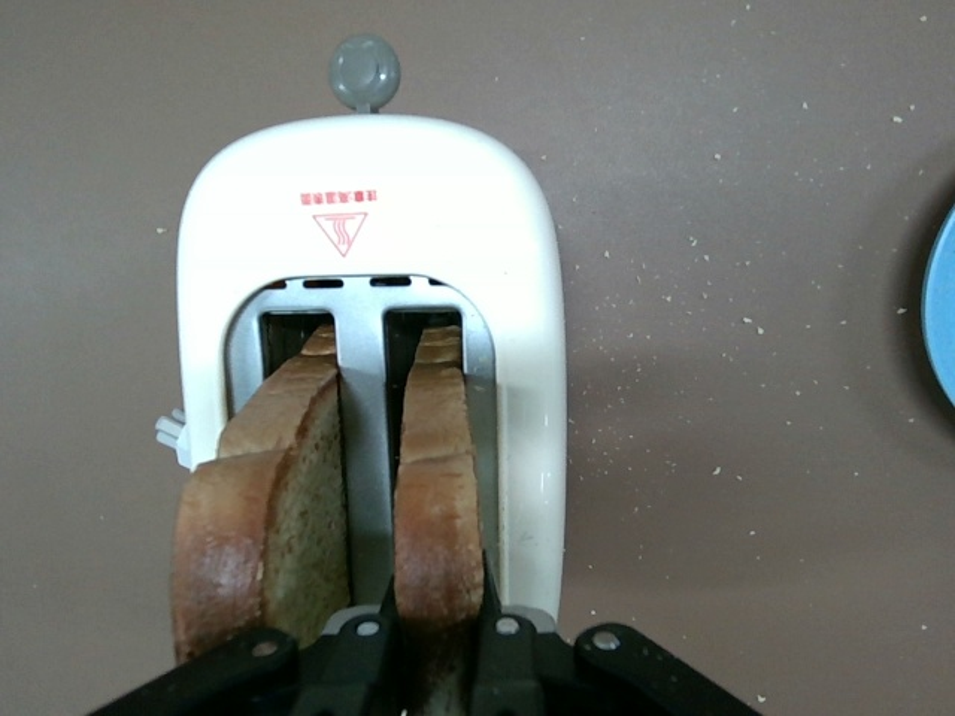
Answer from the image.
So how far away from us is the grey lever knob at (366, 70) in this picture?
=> Approx. 18.8 cm
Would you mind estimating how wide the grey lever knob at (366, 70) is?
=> Approx. 2.4 cm
